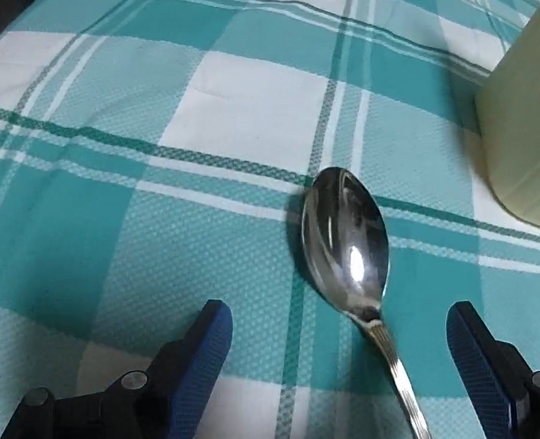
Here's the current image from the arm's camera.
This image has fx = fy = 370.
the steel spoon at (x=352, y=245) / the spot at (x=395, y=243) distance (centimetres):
3
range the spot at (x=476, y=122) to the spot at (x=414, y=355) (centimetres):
15
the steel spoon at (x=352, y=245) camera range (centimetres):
13
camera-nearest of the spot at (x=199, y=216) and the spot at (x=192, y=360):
spot at (x=192, y=360)
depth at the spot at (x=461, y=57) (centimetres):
23
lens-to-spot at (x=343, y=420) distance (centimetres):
12
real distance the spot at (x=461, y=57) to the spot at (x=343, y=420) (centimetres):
25
